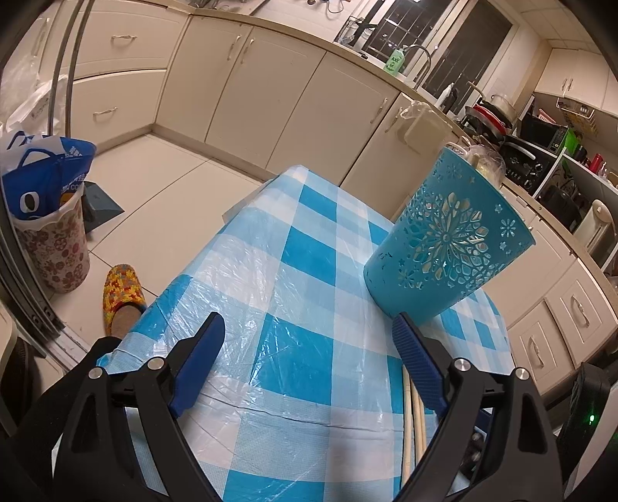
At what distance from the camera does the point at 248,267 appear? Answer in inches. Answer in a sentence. The depth of the point at 248,267 is 7.3 in.
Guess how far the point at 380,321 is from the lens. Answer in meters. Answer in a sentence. Seen from the camera, the point at 380,321 lies at a depth of 0.218 m.
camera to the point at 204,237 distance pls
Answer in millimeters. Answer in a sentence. In camera coordinates, the point at 204,237 has a depth of 777 mm.
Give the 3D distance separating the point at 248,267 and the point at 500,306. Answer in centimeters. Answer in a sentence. distance from the point at 248,267 to the point at 500,306 is roughly 108.6 cm
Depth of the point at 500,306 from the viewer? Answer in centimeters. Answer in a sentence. The point at 500,306 sits 76.1 cm from the camera.
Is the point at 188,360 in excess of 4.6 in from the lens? No
